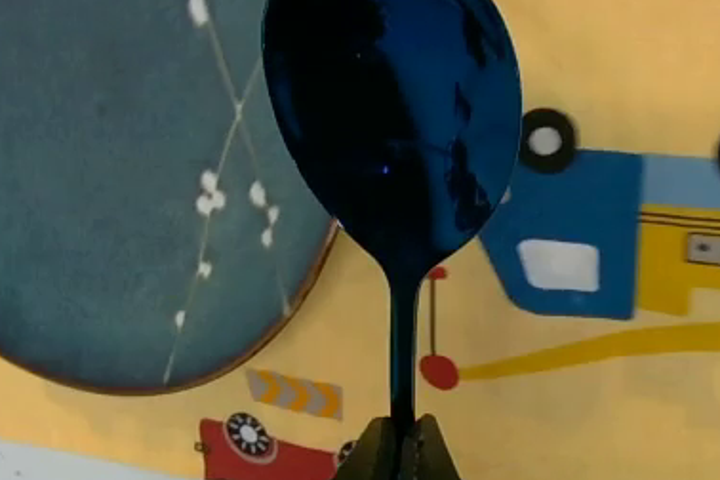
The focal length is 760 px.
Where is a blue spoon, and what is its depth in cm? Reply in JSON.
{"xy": [387, 48], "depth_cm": 11.4}
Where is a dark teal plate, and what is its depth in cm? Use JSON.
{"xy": [40, 69], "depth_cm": 24.8}
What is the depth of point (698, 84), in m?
0.197
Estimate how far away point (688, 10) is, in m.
0.191
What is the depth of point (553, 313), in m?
0.233
